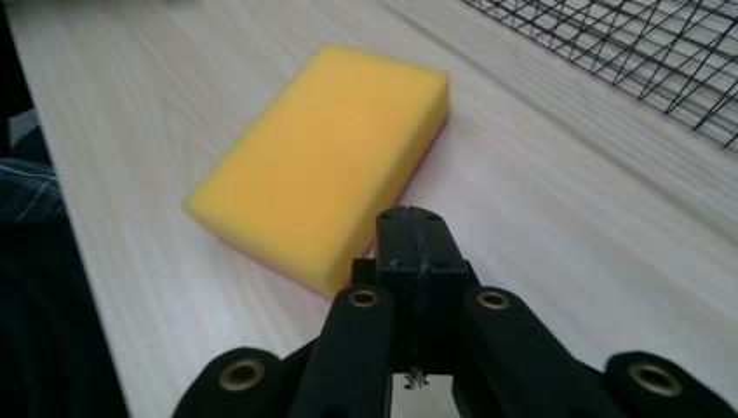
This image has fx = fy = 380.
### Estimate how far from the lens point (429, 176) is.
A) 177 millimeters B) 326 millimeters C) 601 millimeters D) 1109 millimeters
A

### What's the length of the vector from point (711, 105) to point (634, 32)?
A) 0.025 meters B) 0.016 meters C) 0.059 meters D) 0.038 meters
C

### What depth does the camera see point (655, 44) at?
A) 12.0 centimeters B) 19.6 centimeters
B

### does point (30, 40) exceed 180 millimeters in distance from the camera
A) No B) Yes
B

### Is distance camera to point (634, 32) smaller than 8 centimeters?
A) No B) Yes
A

